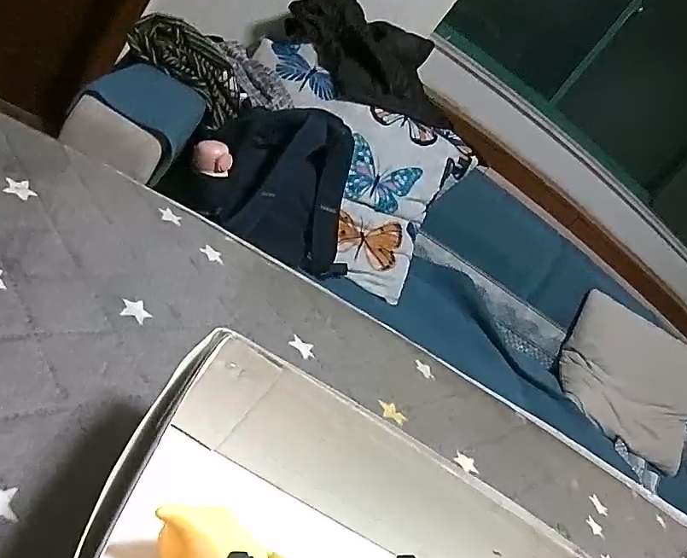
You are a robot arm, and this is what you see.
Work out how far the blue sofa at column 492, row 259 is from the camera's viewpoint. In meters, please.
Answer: 1.981 meters
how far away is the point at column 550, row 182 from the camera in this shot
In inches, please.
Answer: 99.0 inches
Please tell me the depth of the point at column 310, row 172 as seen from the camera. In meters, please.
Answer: 1.352 meters
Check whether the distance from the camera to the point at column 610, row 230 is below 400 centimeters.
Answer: yes
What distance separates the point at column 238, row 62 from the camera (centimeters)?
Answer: 146.3 centimeters
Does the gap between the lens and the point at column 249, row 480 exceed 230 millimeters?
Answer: yes
